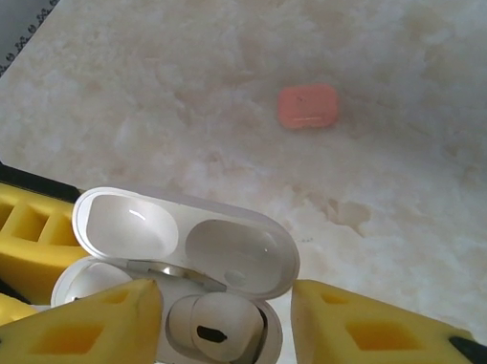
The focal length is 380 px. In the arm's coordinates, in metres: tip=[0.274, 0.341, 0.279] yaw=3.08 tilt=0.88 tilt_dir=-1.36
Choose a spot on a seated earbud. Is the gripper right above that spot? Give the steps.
Seated earbud: at (214, 325)
Spot straight below the gripper: (224, 297)
Error right in the picture: about -0.002 m
Error up in the picture: about -0.006 m
Picture right, in the arm's axes = (cos(yaw), sin(yaw)) = (cos(3.08), sin(3.08)) = (-0.998, 0.062)
Picture up, in the arm's axes = (-sin(yaw), cos(yaw)) = (-0.062, -0.998)
Move = error right * picture right + error up * picture up = -0.002 * (-0.998, 0.062) + (-0.006) * (-0.062, -0.998) = (0.002, 0.006) m
Target = tip + move = (0.274, 0.341) + (0.002, 0.006) = (0.276, 0.347) m
Length of the move = sqrt(0.002^2 + 0.006^2) = 0.006 m
Lined up (within 0.02 m)? 0.006 < 0.02, so yes
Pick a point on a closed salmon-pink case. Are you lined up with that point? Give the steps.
Closed salmon-pink case: at (307, 107)
Spot straight below the gripper: (224, 297)
Error right in the picture: about 0.010 m
Error up in the picture: about 0.181 m
Picture right, in the arm's axes = (cos(yaw), sin(yaw)) = (cos(3.08), sin(3.08)) = (-0.998, 0.062)
Picture up, in the arm's axes = (-sin(yaw), cos(yaw)) = (-0.062, -0.998)
Move = error right * picture right + error up * picture up = 0.010 * (-0.998, 0.062) + 0.181 * (-0.062, -0.998) = (-0.021, -0.180) m
Target = tip + move = (0.274, 0.341) + (-0.021, -0.180) = (0.253, 0.161) m
Length of the move = sqrt((-0.021)^2 + (-0.180)^2) = 0.181 m
Lined up (within 0.02 m)? 0.181 >= 0.02, so no
